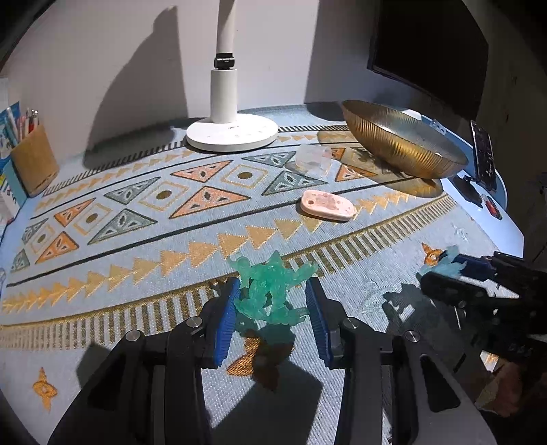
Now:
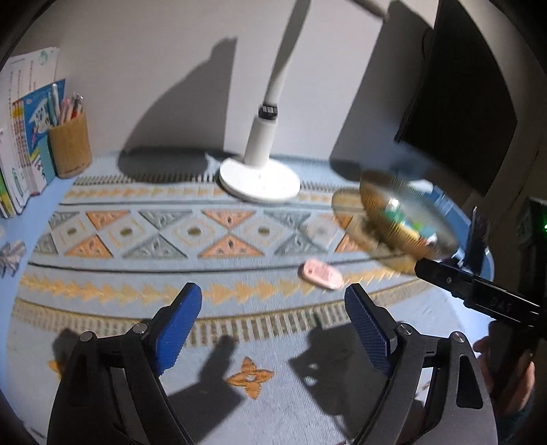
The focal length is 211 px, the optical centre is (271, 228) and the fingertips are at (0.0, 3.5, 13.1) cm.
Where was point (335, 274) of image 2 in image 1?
[343, 201]
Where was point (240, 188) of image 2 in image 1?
[211, 142]
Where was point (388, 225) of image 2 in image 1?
[389, 145]
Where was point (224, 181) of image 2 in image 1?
[192, 141]
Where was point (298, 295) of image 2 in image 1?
[303, 234]
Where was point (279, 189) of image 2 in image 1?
[255, 134]
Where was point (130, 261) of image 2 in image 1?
[95, 245]
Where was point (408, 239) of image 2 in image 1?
[415, 155]
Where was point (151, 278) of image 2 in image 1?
[118, 256]
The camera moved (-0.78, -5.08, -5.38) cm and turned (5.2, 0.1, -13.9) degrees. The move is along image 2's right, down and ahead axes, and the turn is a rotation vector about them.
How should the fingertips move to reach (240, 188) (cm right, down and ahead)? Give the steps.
In image 1: (211, 142)
Lens distortion: too large to triangulate
Depth ~ 34.2 cm
Right of the camera = (x - centre x) * depth / focal length = (240 - 271) * 34.2 / 211 = -5.0 cm
Down from the camera = (y - centre y) * depth / focal length = (188 - 228) * 34.2 / 211 = -6.5 cm
From the fingertips = (right, down, depth) - fingertips = (-5.0, -6.5, 34.2) - (0.0, 3.5, 13.1) = (-5.0, -10.0, 21.1) cm
Between the fingers? no
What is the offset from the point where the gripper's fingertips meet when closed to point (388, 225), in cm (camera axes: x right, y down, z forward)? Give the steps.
In image 1: (389, 145)
Lens distortion: too large to triangulate
Depth ~ 30.1 cm
Right of the camera ~ 18.9 cm
Down from the camera ~ -0.6 cm
From the fingertips = (right, down, depth) - fingertips = (18.9, -0.6, 30.1) - (0.0, 3.5, 13.1) = (18.9, -4.1, 17.0) cm
Between the fingers? no
